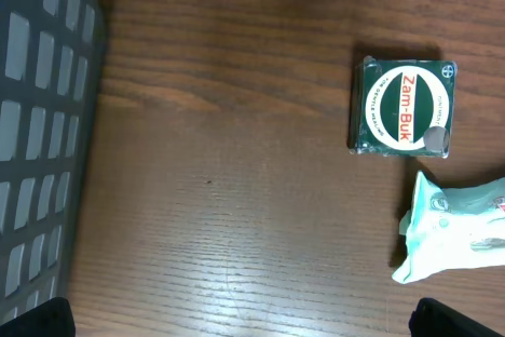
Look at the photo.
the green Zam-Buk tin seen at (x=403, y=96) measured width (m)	0.065
